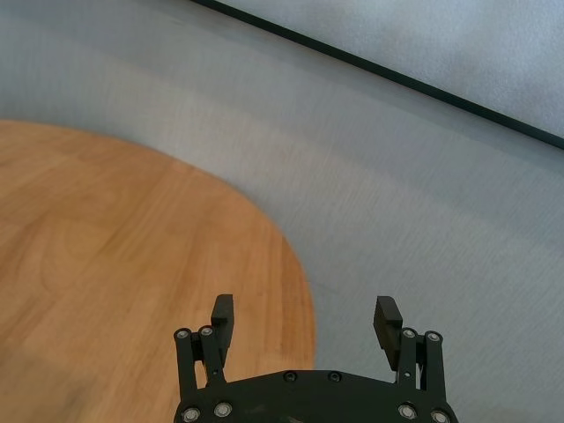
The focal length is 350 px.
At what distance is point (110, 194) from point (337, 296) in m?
0.404

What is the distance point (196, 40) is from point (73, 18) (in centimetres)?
21.4

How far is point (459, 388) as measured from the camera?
2.070 ft

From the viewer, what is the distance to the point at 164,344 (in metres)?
0.286

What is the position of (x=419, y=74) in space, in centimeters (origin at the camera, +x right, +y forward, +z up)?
(17.3, 43.7, 17.6)

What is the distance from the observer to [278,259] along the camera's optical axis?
0.442 meters

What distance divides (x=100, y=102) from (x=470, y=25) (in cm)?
56.6

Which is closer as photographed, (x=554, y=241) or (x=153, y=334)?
(x=153, y=334)

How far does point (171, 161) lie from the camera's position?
1.910 ft

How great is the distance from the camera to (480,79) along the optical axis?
42.1 centimetres

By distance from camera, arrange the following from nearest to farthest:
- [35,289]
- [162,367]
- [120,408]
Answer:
[120,408], [162,367], [35,289]

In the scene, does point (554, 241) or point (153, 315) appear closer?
point (153, 315)

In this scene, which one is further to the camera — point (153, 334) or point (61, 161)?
point (61, 161)

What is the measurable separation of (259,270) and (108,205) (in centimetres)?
19.9

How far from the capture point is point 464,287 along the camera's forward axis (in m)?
0.552

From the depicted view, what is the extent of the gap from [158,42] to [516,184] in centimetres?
55.8

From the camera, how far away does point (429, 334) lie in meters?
0.137

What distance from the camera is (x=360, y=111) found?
48.7 centimetres

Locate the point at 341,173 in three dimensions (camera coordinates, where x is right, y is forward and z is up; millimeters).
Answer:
(91, 531, 62)

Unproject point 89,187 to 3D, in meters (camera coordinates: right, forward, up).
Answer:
(-0.245, 0.439, 0.033)

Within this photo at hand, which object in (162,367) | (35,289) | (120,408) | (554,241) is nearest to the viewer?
(120,408)

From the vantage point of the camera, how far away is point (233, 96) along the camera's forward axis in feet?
1.734

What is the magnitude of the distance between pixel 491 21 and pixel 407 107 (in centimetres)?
12.8
